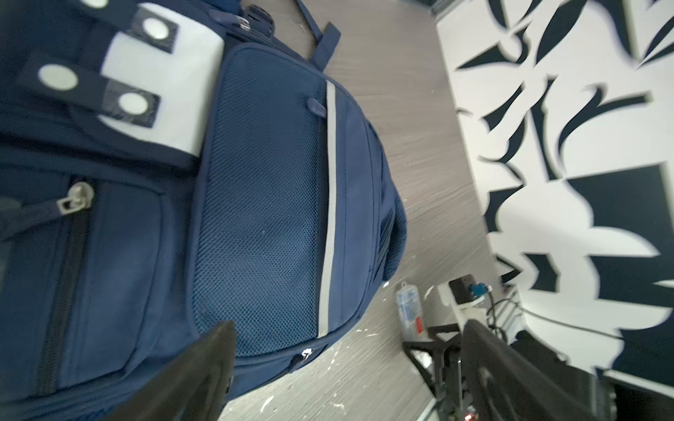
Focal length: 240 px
- The distance from the gripper fingertips to the bag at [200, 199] is what?
- 134 millimetres
- Where's the zipper at [73, 205] relative to you, gripper frame, all three ways?
- Left: 154 millimetres, then up: 25 millimetres, then forward: 61 millimetres
